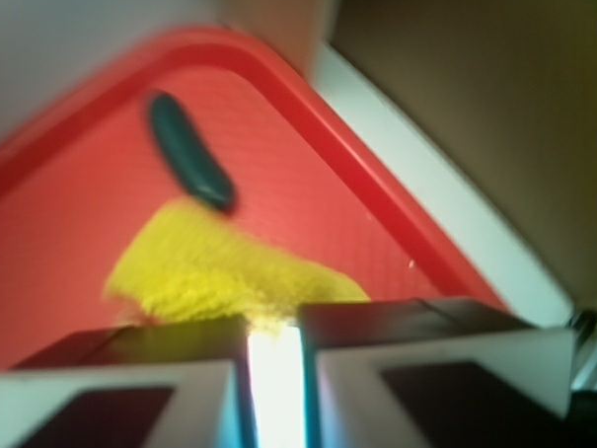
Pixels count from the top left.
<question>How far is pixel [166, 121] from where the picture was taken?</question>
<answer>Around 176 mm.</answer>
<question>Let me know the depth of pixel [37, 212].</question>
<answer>About 162 mm.</answer>
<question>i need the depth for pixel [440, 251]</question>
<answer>The camera is 174 mm from pixel [440, 251].</answer>
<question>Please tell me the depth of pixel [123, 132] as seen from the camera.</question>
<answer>179 mm.</answer>
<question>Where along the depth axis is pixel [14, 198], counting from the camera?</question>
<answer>The camera is 163 mm from pixel [14, 198].</answer>
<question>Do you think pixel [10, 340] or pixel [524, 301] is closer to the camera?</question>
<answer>Pixel [10, 340] is the nearer one.</answer>
